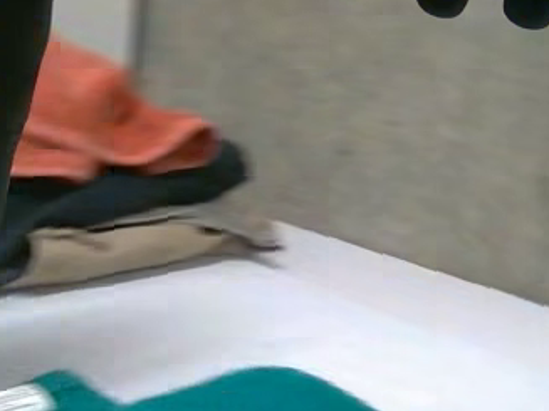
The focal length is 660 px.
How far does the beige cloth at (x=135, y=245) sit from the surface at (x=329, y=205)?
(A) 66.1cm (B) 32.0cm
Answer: B
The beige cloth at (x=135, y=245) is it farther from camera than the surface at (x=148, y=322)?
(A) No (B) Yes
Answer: B
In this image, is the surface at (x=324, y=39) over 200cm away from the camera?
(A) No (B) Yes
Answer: A
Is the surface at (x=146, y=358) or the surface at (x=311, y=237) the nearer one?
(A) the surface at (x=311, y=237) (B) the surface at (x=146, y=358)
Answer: B
